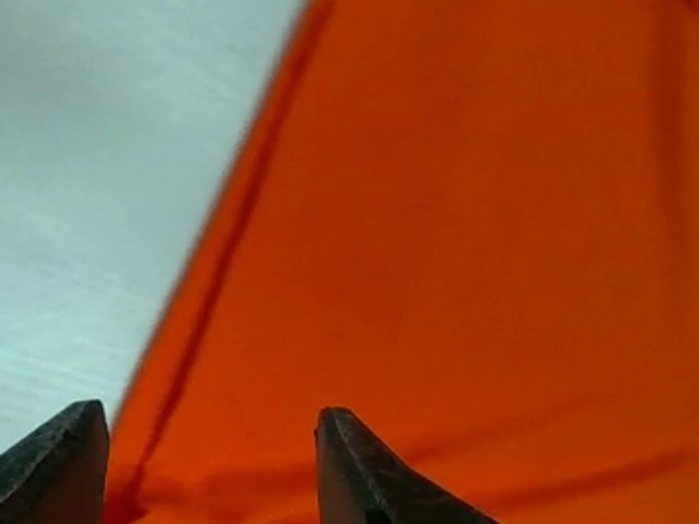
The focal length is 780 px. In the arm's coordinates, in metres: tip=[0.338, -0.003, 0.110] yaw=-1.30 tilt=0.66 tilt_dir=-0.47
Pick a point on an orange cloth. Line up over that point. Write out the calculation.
Orange cloth: at (549, 219)
Going straight down, the gripper lands at: (67, 277)
Gap right in the picture ≈ 0.189 m
Gap up in the picture ≈ -0.005 m (as if seen from straight overhead; perspective puts the point's pixel above the landing spot)
Picture right, in the arm's axes = (cos(yaw), sin(yaw)) = (cos(-1.30), sin(-1.30)) = (0.267, -0.964)
Picture up, in the arm's axes = (-sin(yaw), cos(yaw)) = (0.964, 0.267)
Move = gap right × picture right + gap up × picture up = 0.189 × (0.267, -0.964) + (-0.005) × (0.964, 0.267) = (0.046, -0.184) m
Target = tip + move = (0.338, -0.003) + (0.046, -0.184) = (0.384, -0.187) m
Length of the move = √(0.046² + (-0.184)²) = 0.190 m
Lined up already (within 0.02 m)? 0.190 ≥ 0.02, so no
